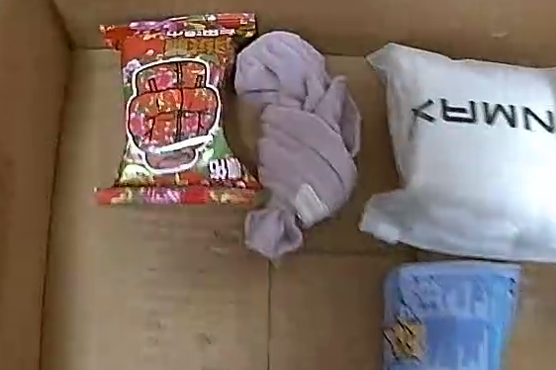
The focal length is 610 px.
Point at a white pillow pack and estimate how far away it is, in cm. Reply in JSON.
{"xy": [485, 160], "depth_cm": 27.3}
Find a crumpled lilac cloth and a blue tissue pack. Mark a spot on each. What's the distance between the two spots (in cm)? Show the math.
Crumpled lilac cloth: at (302, 140), depth ≈ 29.6 cm
Blue tissue pack: at (445, 348), depth ≈ 27.7 cm
Offset across the image ≈ 12.3 cm
Depth offset = 29.6 - 27.7 = 1.9 cm
Straight-line distance = sqrt(offset across the image^2 + depth offset^2) = sqrt(12.3^2 + 1.9^2) = 12.4 cm
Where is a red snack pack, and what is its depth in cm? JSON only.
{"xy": [178, 111], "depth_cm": 29.5}
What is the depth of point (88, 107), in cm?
33.6
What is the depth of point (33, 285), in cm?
29.5
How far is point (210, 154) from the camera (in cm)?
29.2
